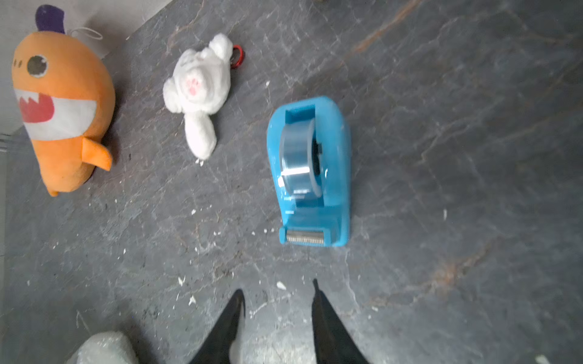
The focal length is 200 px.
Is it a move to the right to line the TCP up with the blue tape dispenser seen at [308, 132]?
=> yes
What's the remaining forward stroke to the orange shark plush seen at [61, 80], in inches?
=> 7.4 inches.
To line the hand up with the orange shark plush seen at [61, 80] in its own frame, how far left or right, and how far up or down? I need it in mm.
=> The sideways and vertical offset from the gripper's axis to the orange shark plush seen at [61, 80] is 250 millimeters left and 82 millimeters up.
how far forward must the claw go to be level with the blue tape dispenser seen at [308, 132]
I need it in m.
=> The blue tape dispenser seen at [308, 132]: 0.062 meters.
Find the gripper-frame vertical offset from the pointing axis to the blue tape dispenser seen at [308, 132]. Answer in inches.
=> The up/down offset of the blue tape dispenser seen at [308, 132] from the tool axis, in the end effector's frame, is 2.3 inches up.
